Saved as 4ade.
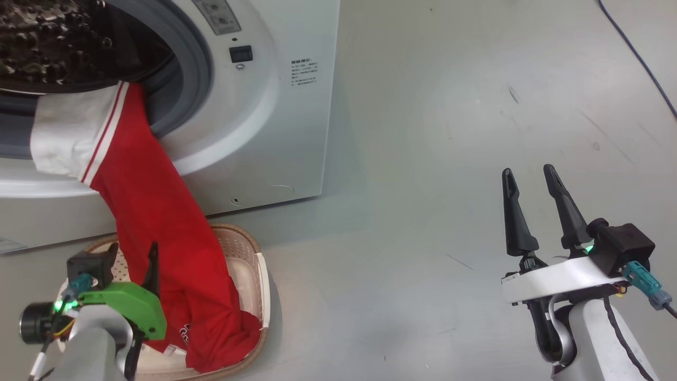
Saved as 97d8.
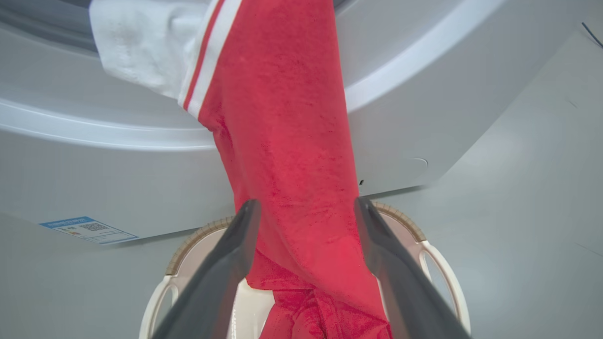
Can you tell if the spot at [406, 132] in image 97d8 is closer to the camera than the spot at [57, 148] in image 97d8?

no

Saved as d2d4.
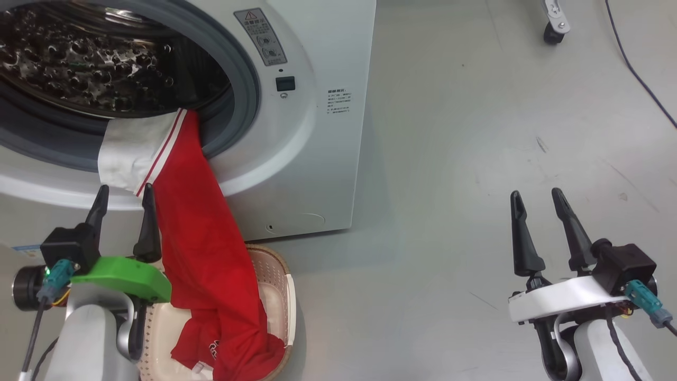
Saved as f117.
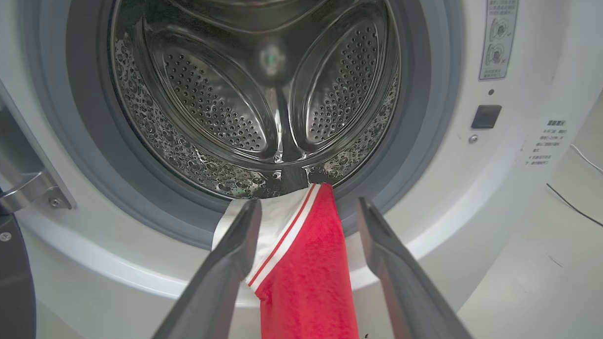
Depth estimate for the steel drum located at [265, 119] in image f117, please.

57.6 cm

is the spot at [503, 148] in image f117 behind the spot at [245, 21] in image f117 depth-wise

no

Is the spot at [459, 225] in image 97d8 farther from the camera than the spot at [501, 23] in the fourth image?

yes

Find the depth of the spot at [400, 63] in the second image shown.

20.1 cm

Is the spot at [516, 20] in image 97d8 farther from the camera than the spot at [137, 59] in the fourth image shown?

no

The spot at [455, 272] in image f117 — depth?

30.6 cm

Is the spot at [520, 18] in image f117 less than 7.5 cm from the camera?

no

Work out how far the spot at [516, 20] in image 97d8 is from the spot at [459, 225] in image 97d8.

38.2 cm

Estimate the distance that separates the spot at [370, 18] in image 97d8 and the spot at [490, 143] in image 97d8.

55.2 cm

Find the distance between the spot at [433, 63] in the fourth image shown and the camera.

18.5 cm

